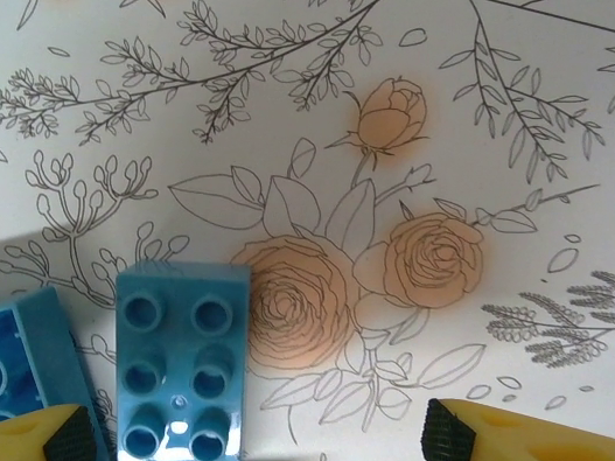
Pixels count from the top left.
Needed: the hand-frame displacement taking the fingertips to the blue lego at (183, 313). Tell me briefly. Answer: Estimate: 0.7 in left, 0.5 in up and 0.8 in forward.
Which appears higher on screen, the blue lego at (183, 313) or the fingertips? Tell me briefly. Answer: In the photo, the blue lego at (183, 313) appears higher than the fingertips.
